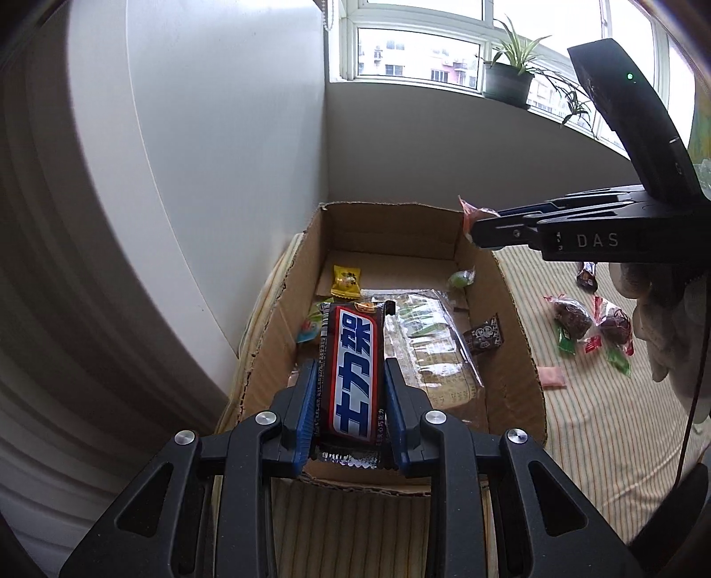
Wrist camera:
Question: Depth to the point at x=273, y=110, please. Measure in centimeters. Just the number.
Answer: 24.8

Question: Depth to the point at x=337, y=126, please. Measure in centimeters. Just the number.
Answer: 60.0

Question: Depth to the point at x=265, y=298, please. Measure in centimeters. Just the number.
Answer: 26.0

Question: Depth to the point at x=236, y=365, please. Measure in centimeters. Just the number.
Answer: 19.4

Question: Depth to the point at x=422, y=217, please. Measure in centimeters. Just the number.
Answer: 28.4

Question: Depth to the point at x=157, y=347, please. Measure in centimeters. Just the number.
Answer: 11.9

